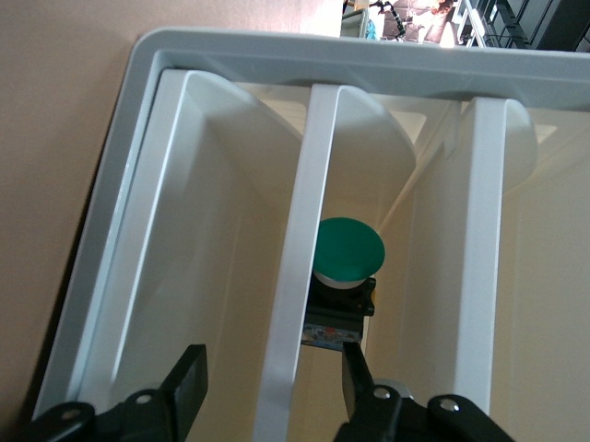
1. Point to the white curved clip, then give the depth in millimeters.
The camera can't see the white curved clip from here.
